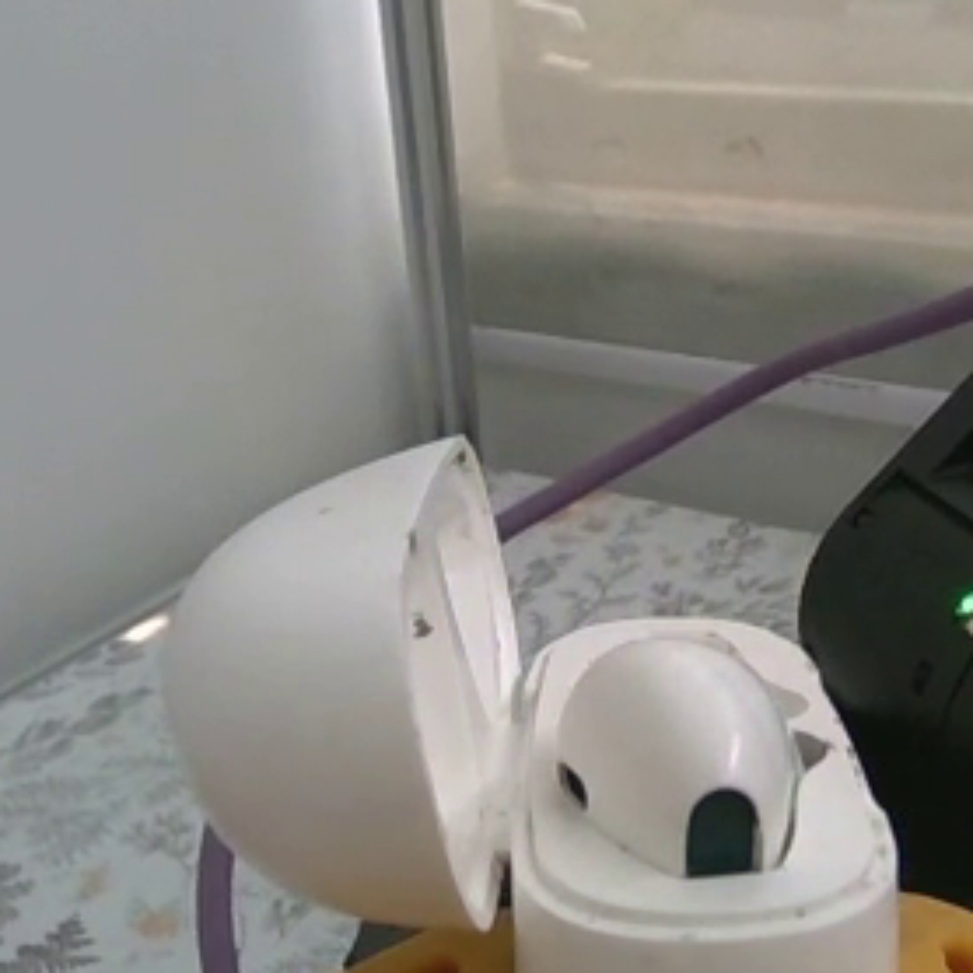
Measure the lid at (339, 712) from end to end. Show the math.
Real size ≈ 2.6 cm
Opposite edges: (339, 477), (339, 908)
Size in pixels = 908 - 477 = 431 px
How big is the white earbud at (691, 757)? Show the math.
Real size ≈ 1.3 cm
Opposite edges: (558, 757), (796, 757)
Size in pixels = 796 - 558 = 238 px
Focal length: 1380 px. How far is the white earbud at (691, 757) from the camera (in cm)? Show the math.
Distance from the camera = focal length * real size / size in pixels = 1380 * 1.3 / 238 = 7.5 cm
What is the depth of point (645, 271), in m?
0.989
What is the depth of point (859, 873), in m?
0.070
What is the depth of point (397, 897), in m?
0.075
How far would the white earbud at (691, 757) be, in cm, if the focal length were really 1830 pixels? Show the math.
Distance from the camera = focal length * real size / size in pixels = 1830 * 1.3 / 238 = 10.0 cm
